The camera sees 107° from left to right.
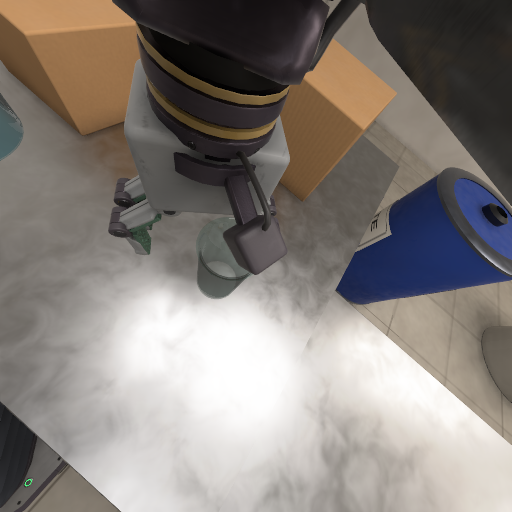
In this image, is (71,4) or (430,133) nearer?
(71,4)

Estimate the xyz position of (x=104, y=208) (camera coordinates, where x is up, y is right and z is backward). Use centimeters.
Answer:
(9.3, -29.6, -36.4)

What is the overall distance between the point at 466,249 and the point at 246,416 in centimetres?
102.4

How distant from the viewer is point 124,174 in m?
0.40

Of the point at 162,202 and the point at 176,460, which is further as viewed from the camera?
the point at 176,460

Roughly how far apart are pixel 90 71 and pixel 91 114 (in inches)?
2.93

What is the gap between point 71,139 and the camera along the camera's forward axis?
15.54 inches

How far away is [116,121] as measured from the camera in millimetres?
435

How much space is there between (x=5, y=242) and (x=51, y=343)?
184mm

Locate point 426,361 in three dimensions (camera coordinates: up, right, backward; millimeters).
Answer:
(-855, 1382, -1510)

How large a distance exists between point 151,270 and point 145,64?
1.101ft

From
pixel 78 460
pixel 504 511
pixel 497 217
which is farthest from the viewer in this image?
pixel 497 217

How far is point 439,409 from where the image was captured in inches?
16.81

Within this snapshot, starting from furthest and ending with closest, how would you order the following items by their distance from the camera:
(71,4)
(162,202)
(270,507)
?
1. (71,4)
2. (270,507)
3. (162,202)

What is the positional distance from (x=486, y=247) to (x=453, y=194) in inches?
10.06

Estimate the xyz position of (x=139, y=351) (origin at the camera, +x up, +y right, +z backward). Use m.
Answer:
(-0.154, -0.188, -0.301)

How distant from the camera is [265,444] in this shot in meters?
0.31

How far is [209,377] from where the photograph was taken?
317 millimetres

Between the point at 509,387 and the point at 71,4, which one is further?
the point at 509,387

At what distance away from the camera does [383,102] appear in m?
0.41

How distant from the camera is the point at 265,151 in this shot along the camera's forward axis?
97 mm

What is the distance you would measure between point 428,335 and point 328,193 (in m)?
1.86

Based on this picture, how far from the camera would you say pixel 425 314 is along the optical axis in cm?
169.5
